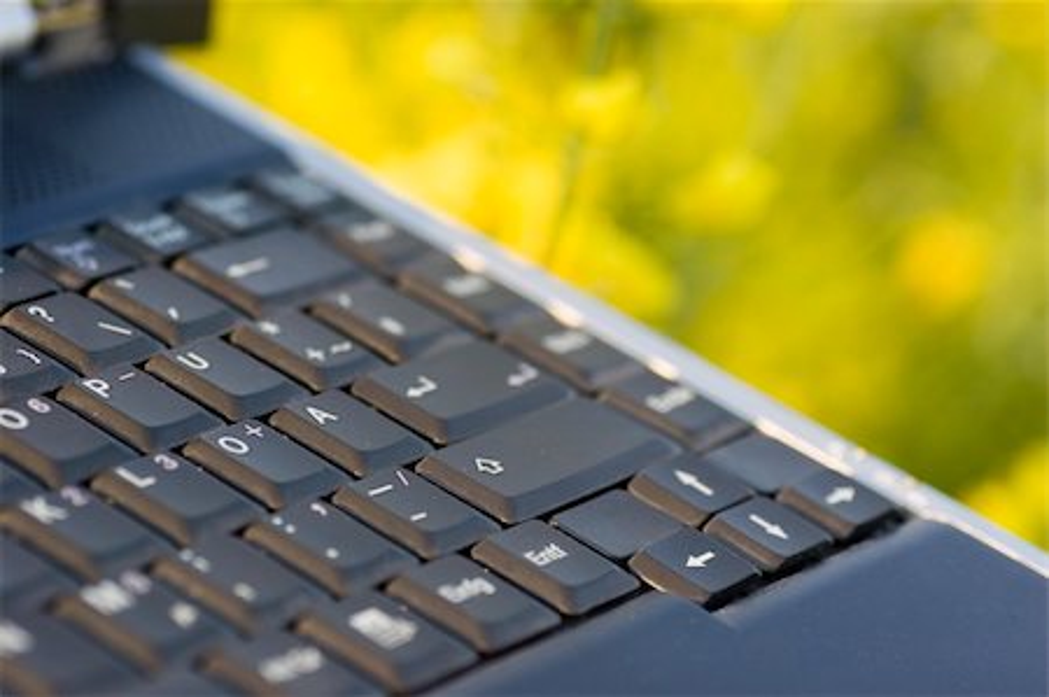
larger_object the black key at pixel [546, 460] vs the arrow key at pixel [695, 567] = The black key.
